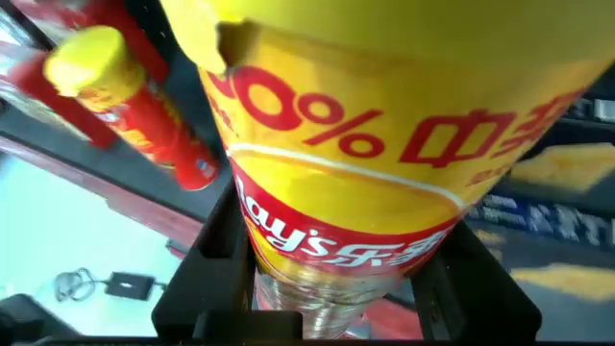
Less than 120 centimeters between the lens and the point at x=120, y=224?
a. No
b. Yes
a
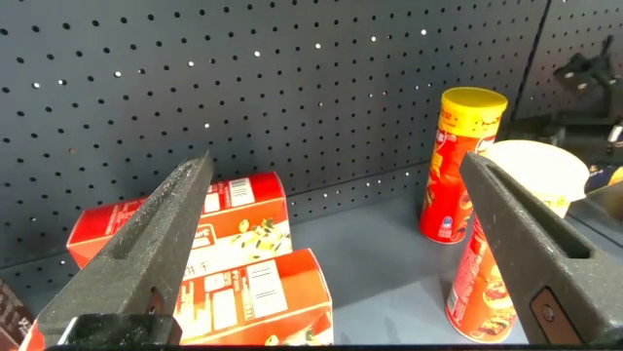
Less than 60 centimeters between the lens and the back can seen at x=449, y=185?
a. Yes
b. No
a
